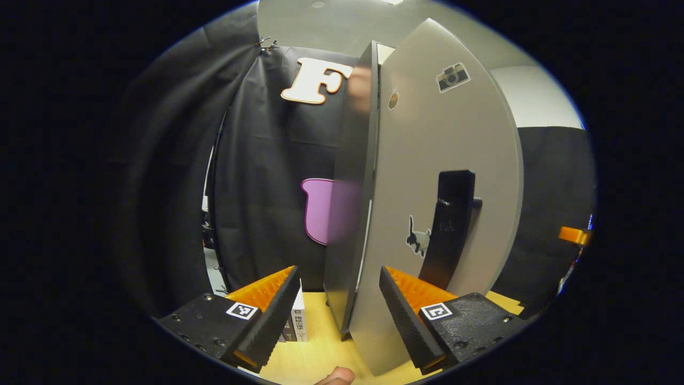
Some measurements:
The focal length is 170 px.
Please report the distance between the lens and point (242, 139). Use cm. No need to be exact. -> 51 cm.
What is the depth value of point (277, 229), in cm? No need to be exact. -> 61 cm.
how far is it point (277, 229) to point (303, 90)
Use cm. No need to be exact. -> 62 cm.
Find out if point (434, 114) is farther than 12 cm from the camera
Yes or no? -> Yes.
